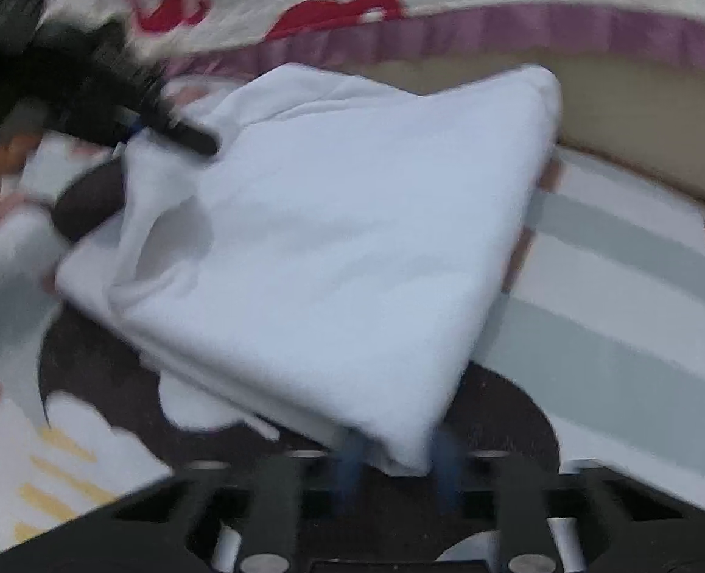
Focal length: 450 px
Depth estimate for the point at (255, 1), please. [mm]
472 mm.
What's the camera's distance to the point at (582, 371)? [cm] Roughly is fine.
21 cm.
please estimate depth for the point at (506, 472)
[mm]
83 mm.
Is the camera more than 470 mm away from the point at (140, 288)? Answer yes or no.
No.
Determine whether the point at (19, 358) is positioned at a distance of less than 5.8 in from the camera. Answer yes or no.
No.
